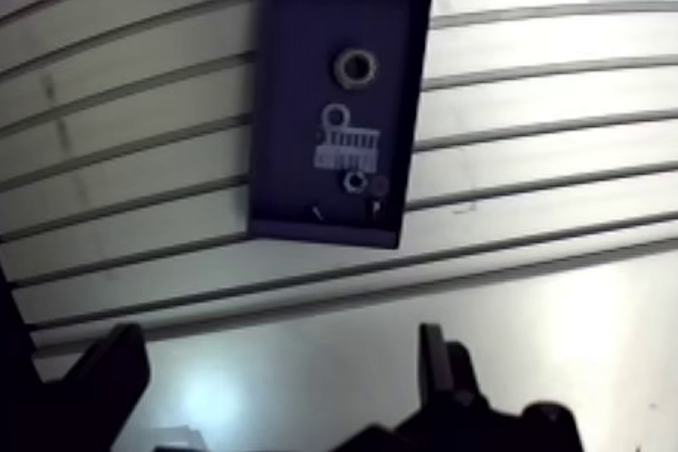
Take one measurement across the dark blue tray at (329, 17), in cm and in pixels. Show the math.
True size ≈ 12.7 cm
Edge pixels: (255, 104), (415, 120)
Apparent size = √((415 - 255)² + (120 - 104)²) = 161 px
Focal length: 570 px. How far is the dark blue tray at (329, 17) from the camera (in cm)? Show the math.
Depth = focal length × true size / apparent size = 570 × 12.7 / 161 = 45.0 cm
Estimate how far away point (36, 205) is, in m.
0.462
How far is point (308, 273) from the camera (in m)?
0.503
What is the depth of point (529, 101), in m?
0.450
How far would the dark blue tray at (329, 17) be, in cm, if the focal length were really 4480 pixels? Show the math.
Depth = focal length × true size / apparent size = 4480 × 12.7 / 161 = 353.4 cm
